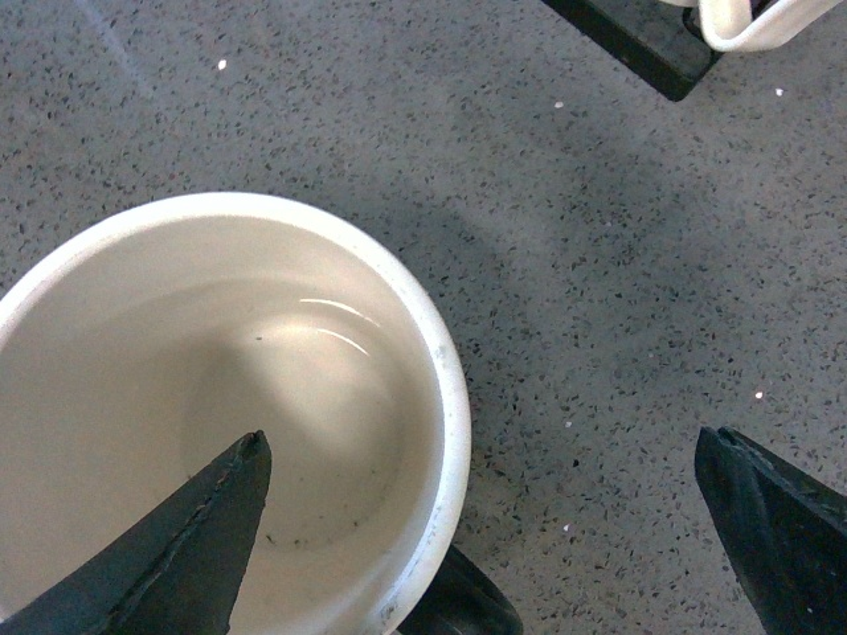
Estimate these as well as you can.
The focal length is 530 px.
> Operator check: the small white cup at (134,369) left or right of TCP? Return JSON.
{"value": "left"}
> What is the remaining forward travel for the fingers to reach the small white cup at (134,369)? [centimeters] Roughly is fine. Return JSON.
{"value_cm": 4}
